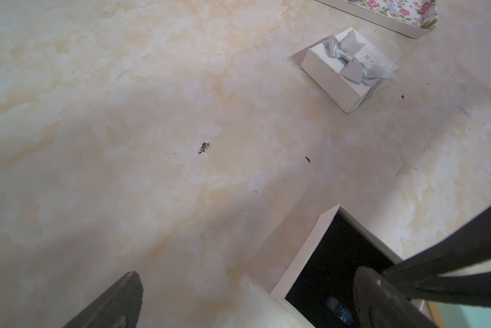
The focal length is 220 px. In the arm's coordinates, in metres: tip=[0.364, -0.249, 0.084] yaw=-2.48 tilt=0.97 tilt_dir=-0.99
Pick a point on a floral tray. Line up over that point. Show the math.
Floral tray: at (401, 8)
Going straight down, the gripper lands at: (234, 284)
Offset right in the picture ≈ 0.245 m
Offset up in the picture ≈ 0.347 m
Picture right, in the arm's axes = (cos(yaw), sin(yaw)) = (cos(-2.48), sin(-2.48)) = (-0.789, -0.614)
Picture up, in the arm's axes = (-sin(yaw), cos(yaw)) = (0.614, -0.789)
Move = offset right × picture right + offset up × picture up = 0.245 × (-0.789, -0.614) + 0.347 × (0.614, -0.789) = (0.020, -0.424) m
Goal = tip + move = (0.364, -0.249) + (0.020, -0.424) = (0.384, -0.673) m
Length of the move = √(0.020² + (-0.424)²) = 0.424 m
Lined up before the move (within 0.02 m)? 0.424 ≥ 0.02, so no
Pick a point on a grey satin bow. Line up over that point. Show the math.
Grey satin bow: at (359, 72)
Going straight down, the gripper lands at: (234, 284)
Offset right in the picture ≈ 0.123 m
Offset up in the picture ≈ 0.182 m
Picture right, in the arm's axes = (cos(yaw), sin(yaw)) = (cos(-2.48), sin(-2.48)) = (-0.789, -0.614)
Picture up, in the arm's axes = (-sin(yaw), cos(yaw)) = (0.614, -0.789)
Move = offset right × picture right + offset up × picture up = 0.123 × (-0.789, -0.614) + 0.182 × (0.614, -0.789) = (0.015, -0.219) m
Goal = tip + move = (0.364, -0.249) + (0.015, -0.219) = (0.379, -0.468) m
Length of the move = √(0.015² + (-0.219)²) = 0.220 m
Lined up before the move (within 0.02 m)? 0.220 ≥ 0.02, so no
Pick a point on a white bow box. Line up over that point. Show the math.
White bow box: at (321, 66)
Going straight down, the gripper lands at: (234, 284)
Offset right in the picture ≈ 0.088 m
Offset up in the picture ≈ 0.194 m
Picture right, in the arm's axes = (cos(yaw), sin(yaw)) = (cos(-2.48), sin(-2.48)) = (-0.789, -0.614)
Picture up, in the arm's axes = (-sin(yaw), cos(yaw)) = (0.614, -0.789)
Move = offset right × picture right + offset up × picture up = 0.088 × (-0.789, -0.614) + 0.194 × (0.614, -0.789) = (0.050, -0.207) m
Goal = tip + move = (0.364, -0.249) + (0.050, -0.207) = (0.414, -0.456) m
Length of the move = √(0.050² + (-0.207)²) = 0.213 m
Lined up before the move (within 0.02 m)? 0.213 ≥ 0.02, so no
